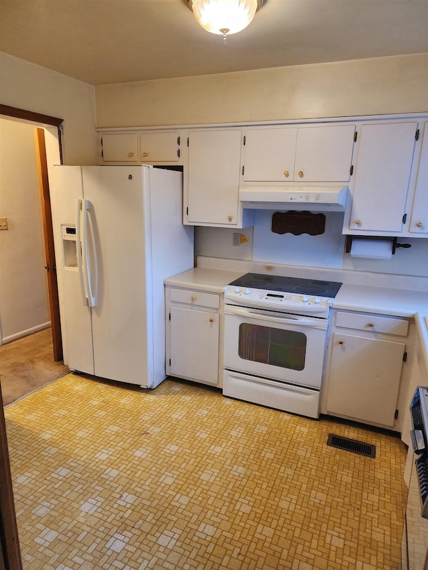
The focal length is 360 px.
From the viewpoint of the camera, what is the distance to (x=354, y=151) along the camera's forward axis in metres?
2.49

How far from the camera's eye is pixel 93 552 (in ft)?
5.34

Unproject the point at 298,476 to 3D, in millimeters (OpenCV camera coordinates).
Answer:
(485, 1101, 2088)

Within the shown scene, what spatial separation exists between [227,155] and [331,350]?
1.65m

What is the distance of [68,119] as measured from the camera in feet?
9.87

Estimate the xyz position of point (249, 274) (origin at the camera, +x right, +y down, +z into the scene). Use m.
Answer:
(0.30, -0.09, 3.13)

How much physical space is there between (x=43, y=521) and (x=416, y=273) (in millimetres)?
2784

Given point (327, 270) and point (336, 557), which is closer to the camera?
point (336, 557)

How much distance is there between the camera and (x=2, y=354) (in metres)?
3.56

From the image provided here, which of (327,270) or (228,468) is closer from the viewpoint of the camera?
(228,468)

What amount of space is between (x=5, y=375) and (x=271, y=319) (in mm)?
2338

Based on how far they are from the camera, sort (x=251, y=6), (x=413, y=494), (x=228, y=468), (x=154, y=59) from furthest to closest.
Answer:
(x=154, y=59) → (x=228, y=468) → (x=251, y=6) → (x=413, y=494)

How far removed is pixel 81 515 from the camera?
5.94ft

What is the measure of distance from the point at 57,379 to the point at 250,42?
290 cm

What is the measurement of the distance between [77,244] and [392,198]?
7.42 ft

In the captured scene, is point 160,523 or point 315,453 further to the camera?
point 315,453

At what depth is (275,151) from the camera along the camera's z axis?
2680 millimetres

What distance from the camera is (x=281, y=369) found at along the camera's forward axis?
2.64 m

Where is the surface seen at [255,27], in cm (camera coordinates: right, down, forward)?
(22, -141, 199)

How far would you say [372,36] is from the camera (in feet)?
6.73

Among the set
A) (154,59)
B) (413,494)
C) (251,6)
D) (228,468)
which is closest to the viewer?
(413,494)

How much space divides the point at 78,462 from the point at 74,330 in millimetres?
1166

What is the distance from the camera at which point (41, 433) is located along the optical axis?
2404 mm
